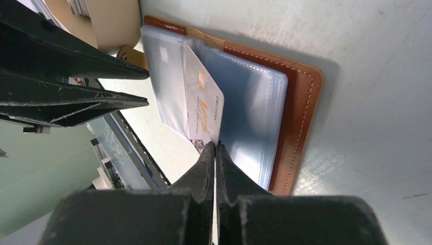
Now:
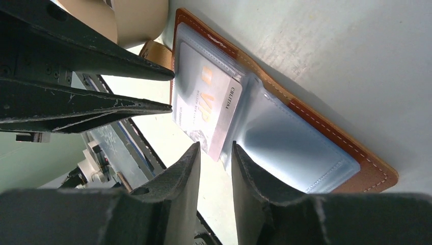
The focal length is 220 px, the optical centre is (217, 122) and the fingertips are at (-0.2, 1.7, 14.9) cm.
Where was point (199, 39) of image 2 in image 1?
[158, 30]
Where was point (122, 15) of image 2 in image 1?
[99, 27]
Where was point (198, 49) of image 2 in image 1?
[158, 37]
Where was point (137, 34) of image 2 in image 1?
[114, 41]
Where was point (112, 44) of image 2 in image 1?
[93, 49]
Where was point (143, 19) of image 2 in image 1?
[118, 28]
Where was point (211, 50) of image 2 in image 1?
[167, 34]
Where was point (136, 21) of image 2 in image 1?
[112, 30]
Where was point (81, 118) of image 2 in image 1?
[71, 109]
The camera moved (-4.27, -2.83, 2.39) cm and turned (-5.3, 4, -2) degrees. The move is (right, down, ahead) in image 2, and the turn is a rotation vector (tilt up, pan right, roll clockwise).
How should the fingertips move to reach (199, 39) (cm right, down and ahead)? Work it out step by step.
In image 1: (158, 30)
Lens distortion: small
With the camera's turn undone = (158, 30) rotated by (5.3, -4, 2) degrees = (142, 0)
Shift in x = 142 - 199 = -57 px
Pixels from centre = 142 - 217 = -75 px
Depth = (focal length · move right - pixels from centre · move ahead) / shift = (220 · (-4.27) - (-75) · 2.39) / (-57) = (-939.4 - (-179.25)) / (-57) = -760.15 / (-57) = 13.3 cm
Right of the camera = (x - centre x) · depth / focal length = (199 - 217) · 13.3 / 220 = -1.1 cm
Down from the camera = (y - centre y) · depth / focal length = (39 - 122) · 13.3 / 220 = -5.0 cm
From the fingertips = (right, down, depth) - fingertips = (-1.1, -5.0, 13.3) - (-0.2, 1.7, 14.9) = (-0.9, -6.7, -1.6) cm
Between the fingers? no
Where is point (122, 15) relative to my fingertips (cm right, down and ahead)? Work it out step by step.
In image 1: (99, 27)
Lens distortion: small
With the camera's turn undone = (99, 27) rotated by (5.3, -4, 2) degrees = (76, -8)
Shift in x = 76 - 122 = -46 px
Pixels from centre = 76 - 217 = -141 px
Depth = (focal length · move right - pixels from centre · move ahead) / shift = (220 · (-4.27) - (-141) · 2.39) / (-46) = (-939.4 - (-336.99)) / (-46) = -602.41 / (-46) = 13.1 cm
Right of the camera = (x - centre x) · depth / focal length = (122 - 217) · 13.1 / 220 = -5.7 cm
Down from the camera = (y - centre y) · depth / focal length = (15 - 122) · 13.1 / 220 = -6.4 cm
From the fingertips = (right, down, depth) - fingertips = (-5.7, -6.4, 13.1) - (-0.2, 1.7, 14.9) = (-5.5, -8.1, -1.8) cm
Between the fingers? no
